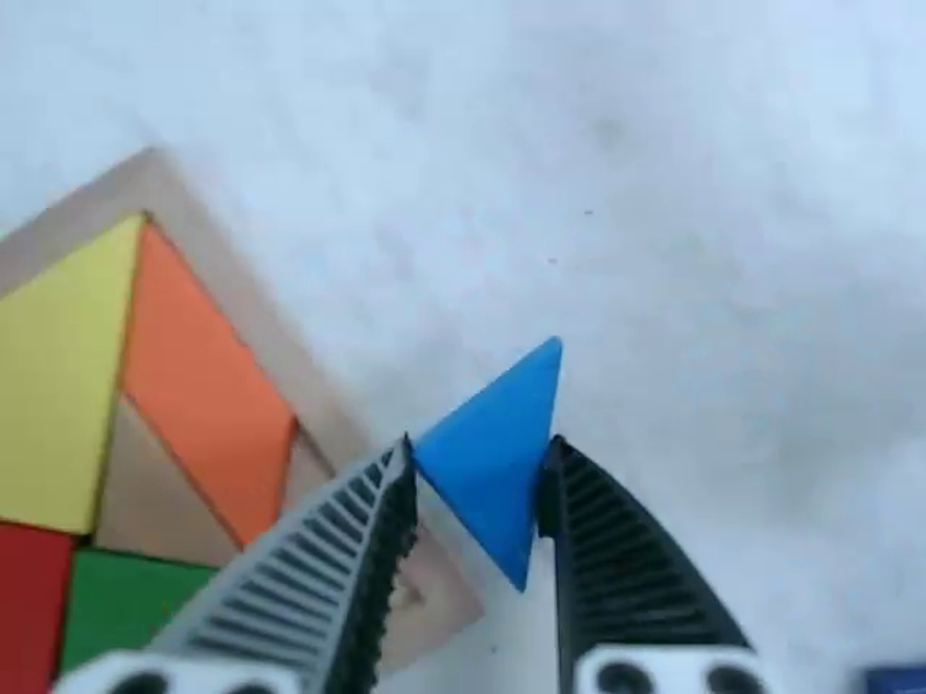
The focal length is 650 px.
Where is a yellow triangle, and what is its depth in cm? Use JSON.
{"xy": [58, 376], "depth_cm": 13.3}
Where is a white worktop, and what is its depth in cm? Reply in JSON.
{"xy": [695, 174], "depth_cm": 15.0}
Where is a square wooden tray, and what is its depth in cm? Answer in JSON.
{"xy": [226, 289], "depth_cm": 13.6}
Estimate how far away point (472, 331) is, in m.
0.15
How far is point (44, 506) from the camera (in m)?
0.14
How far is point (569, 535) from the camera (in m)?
0.10
